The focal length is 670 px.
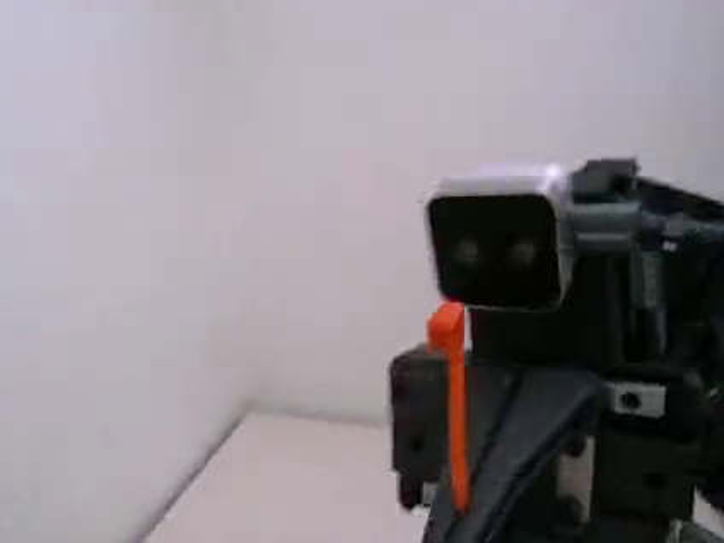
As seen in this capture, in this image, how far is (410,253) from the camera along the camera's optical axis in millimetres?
986

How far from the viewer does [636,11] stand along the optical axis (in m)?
0.87

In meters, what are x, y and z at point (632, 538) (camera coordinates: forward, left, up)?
(0.207, -0.085, -0.084)

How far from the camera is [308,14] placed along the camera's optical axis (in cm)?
93.3

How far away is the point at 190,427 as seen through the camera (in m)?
0.91

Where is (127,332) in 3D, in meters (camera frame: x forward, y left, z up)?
(0.750, 0.270, -0.070)

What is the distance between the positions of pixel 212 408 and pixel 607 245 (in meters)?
0.85

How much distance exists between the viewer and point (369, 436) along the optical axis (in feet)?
3.38

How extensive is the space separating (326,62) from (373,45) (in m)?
0.07

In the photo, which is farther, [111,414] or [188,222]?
[188,222]

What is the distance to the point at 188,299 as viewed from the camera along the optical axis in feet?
2.95

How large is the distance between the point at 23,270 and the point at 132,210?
19.6 cm

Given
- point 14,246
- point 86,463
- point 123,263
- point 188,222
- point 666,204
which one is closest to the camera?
point 666,204

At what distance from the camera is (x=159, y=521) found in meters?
0.81

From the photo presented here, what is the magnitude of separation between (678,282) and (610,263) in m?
0.08

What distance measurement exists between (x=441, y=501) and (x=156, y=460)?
728 mm

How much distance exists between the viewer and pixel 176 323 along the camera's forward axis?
866 mm

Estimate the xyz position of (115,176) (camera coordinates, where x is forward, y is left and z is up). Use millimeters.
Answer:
(721, 269, 103)

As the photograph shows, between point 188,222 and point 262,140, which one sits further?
point 262,140

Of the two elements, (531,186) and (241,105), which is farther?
(241,105)

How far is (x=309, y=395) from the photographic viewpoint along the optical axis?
106.9 cm

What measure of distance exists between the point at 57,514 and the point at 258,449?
15.29 inches

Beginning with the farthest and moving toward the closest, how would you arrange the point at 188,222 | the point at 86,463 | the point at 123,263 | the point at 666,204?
the point at 188,222 → the point at 123,263 → the point at 86,463 → the point at 666,204
